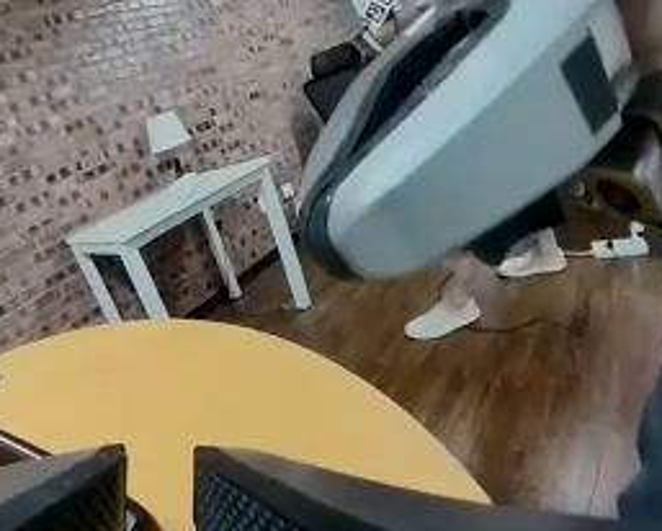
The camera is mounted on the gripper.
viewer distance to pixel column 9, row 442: 5.9 inches.
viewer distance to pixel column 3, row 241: 48.1 inches.
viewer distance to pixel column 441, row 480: 9.2 inches.
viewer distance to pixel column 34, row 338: 53.1 inches.
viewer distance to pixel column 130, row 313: 68.5 inches.
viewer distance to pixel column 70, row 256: 58.6 inches.
